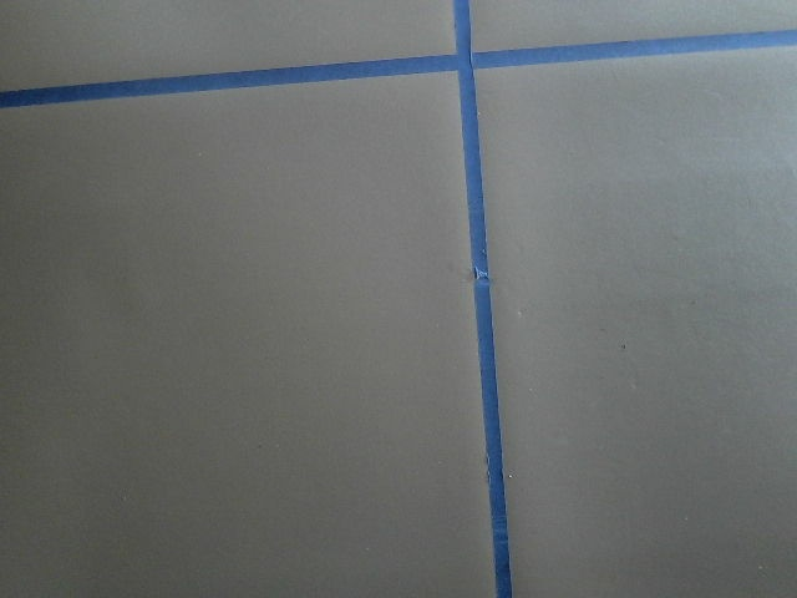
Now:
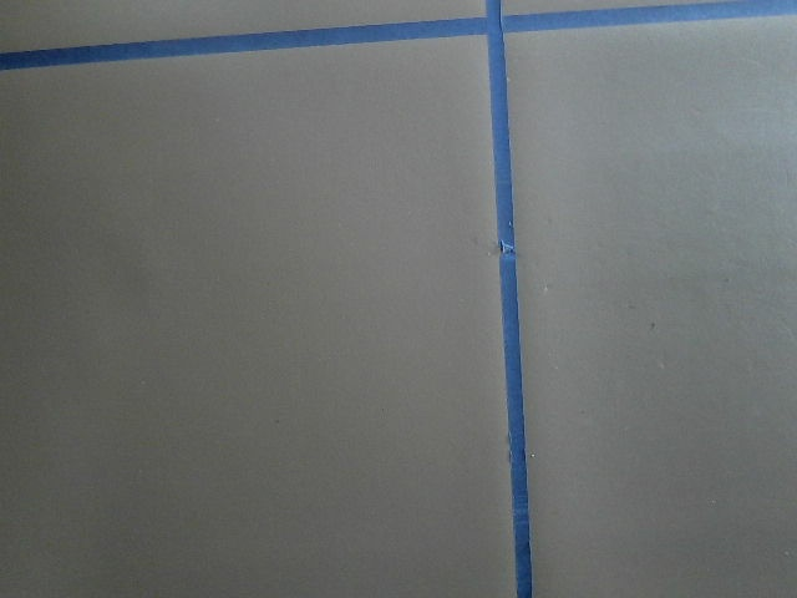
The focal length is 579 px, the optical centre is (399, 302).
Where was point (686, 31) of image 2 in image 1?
[648, 65]
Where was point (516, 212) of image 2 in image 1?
[489, 240]
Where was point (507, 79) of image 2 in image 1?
[478, 112]
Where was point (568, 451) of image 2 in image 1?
[544, 471]
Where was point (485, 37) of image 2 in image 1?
[456, 74]
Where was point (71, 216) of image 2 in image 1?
[58, 249]
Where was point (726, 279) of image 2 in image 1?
[693, 302]
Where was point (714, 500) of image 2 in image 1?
[687, 517]
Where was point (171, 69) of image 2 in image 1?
[154, 106]
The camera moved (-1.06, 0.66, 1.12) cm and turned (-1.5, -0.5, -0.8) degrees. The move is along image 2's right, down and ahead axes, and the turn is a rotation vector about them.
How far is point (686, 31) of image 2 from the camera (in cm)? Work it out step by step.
Match in image 1: (648, 65)
Lens distortion: small
With the camera's turn undone = (648, 65) rotated by (1.5, 0.5, 0.8) degrees = (660, 50)
Shift in x = 660 - 686 = -26 px
Pixels from centre = 660 - 399 = 261 px
Depth = (focal length * move right - pixels from centre * move ahead) / shift = (579 * (-1.06) - 261 * 1.12) / (-26) = (-613.74 - 292.32) / (-26) = -906.06 / (-26) = 34.8 cm
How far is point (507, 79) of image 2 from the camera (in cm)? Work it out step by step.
Match in image 1: (478, 112)
Lens distortion: small
With the camera's turn undone = (478, 112) rotated by (1.5, 0.5, 0.8) degrees = (487, 96)
Shift in x = 487 - 507 = -20 px
Pixels from centre = 487 - 399 = 88 px
Depth = (focal length * move right - pixels from centre * move ahead) / shift = (579 * (-1.06) - 88 * 1.12) / (-20) = (-613.74 - 98.56) / (-20) = -712.3 / (-20) = 35.6 cm
